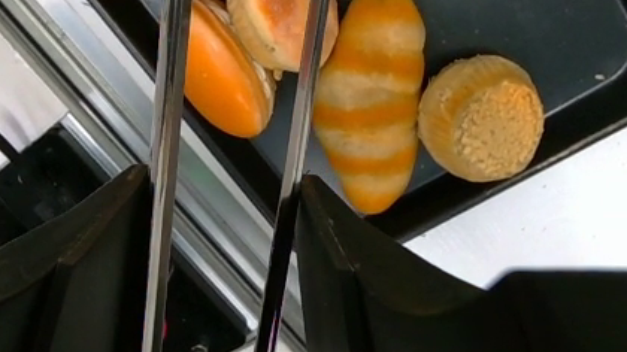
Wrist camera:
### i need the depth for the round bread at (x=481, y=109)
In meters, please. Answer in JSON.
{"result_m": 0.289}

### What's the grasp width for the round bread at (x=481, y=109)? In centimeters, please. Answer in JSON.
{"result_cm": 6.2}

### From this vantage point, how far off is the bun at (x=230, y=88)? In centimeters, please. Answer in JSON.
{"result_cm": 29.9}

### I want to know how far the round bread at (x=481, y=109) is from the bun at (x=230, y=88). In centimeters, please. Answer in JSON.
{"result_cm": 12.5}

